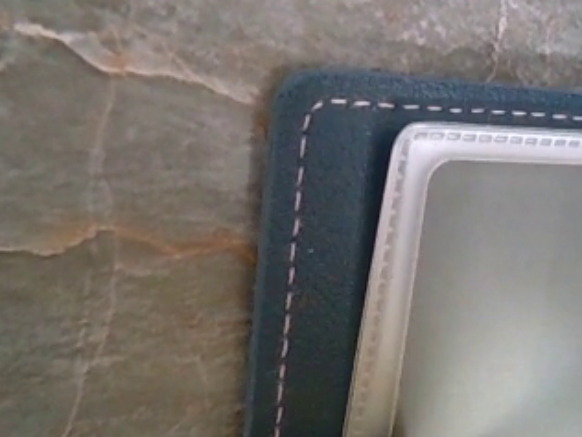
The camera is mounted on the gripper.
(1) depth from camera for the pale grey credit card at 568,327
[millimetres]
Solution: 91
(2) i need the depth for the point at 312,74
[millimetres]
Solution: 79
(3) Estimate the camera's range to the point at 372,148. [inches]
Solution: 3.2
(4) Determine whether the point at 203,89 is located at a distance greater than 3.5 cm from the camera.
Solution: yes
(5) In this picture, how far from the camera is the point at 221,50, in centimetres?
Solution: 7.6
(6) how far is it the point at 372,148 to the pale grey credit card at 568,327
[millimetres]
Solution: 36
